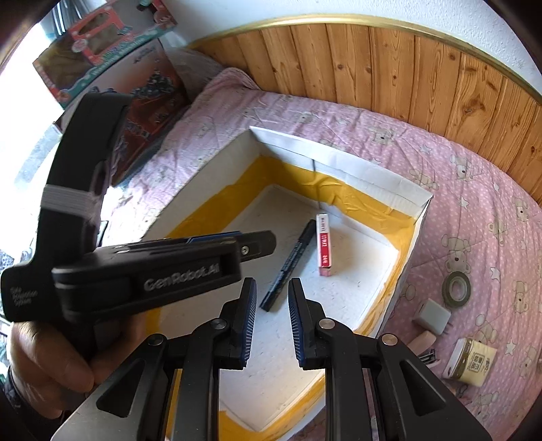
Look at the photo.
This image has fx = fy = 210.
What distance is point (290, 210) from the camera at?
31 centimetres from the camera.
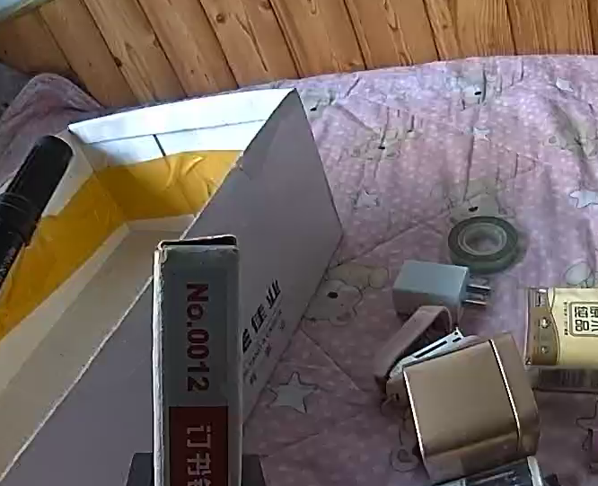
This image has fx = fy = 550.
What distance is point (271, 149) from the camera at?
32 centimetres from the camera.
